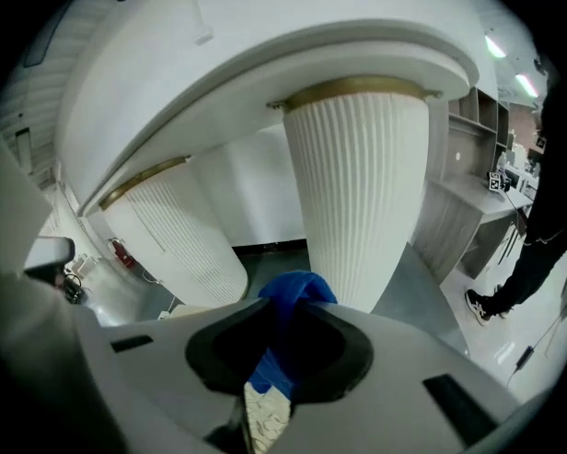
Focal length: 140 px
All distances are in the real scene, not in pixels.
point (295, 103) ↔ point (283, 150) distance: 483 millimeters.
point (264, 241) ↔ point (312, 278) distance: 867 millimeters.
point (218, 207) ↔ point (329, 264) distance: 742 millimeters.
